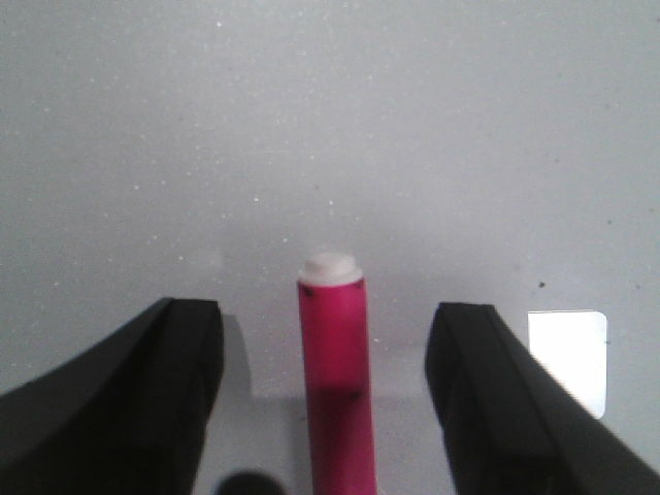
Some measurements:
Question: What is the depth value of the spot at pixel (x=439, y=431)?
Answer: 13.0 cm.

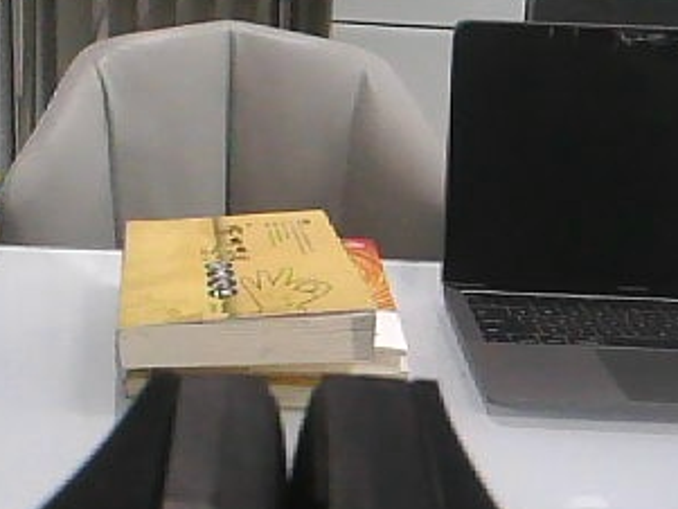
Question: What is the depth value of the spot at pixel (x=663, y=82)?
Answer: 84.6 cm.

